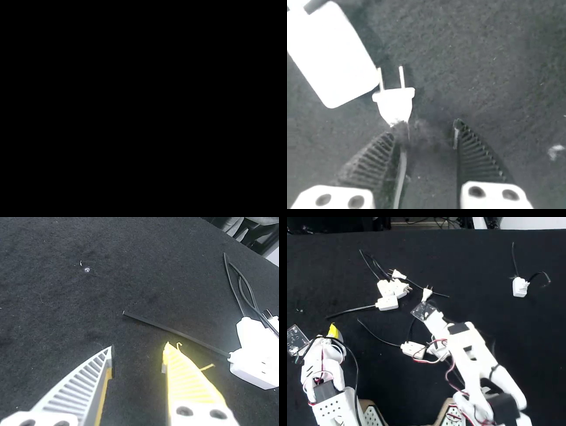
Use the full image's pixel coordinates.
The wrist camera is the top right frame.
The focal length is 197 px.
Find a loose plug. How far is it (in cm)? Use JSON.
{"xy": [393, 104], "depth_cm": 12.2}
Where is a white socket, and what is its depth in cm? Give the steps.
Location: (331, 57)
Edge pixels: (297, 66), (354, 29)
Size in pixels = √((354 − 297)² + (66 − 29)²) = 68 px
Physical size ≈ 3.6 cm
Distance = focal length × physical size / size in pixels = 197 × 3.6 / 68 = 10.4 cm
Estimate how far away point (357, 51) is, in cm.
10.7
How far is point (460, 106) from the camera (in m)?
0.132
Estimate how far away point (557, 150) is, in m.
0.145
